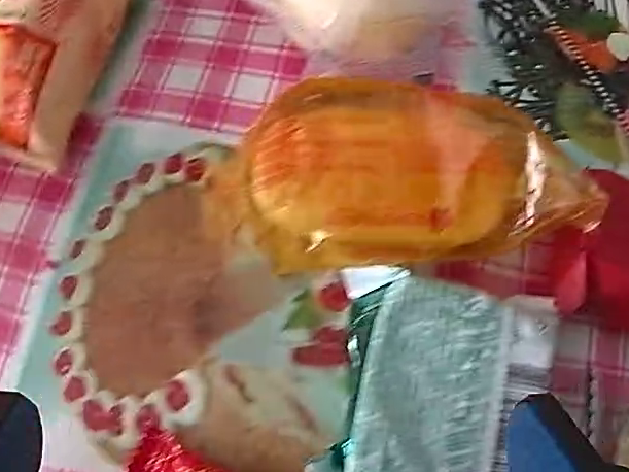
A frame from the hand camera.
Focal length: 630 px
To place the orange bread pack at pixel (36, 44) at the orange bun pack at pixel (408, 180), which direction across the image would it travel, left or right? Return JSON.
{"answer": "right"}
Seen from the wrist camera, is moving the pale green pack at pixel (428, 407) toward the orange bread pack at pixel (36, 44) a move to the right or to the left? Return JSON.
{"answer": "left"}
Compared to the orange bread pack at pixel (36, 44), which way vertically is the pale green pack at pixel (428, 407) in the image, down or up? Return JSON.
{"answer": "down"}
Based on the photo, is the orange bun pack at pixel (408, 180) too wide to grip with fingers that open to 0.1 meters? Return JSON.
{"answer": false}
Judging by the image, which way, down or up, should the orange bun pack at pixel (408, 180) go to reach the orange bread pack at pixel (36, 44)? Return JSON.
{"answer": "up"}
